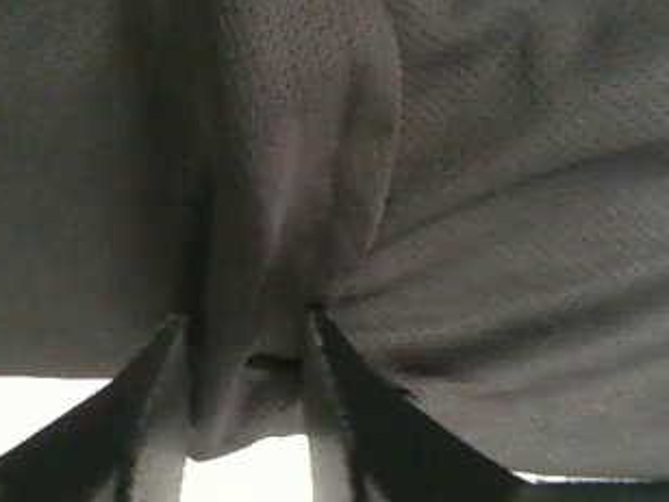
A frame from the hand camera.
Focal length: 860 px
Along the optical axis, the point at (531,370) is offset behind the point at (177,411) by 0.046 m.
Along the optical axis, the black shirt near (248,337) is offset behind the point at (470,74) by 0.023 m.
Along the optical axis, the point at (565,472) is offset behind the point at (424,429) by 0.085 m.
Along the optical axis, the point at (465,244) is offset behind the point at (307,20) by 0.026 m.
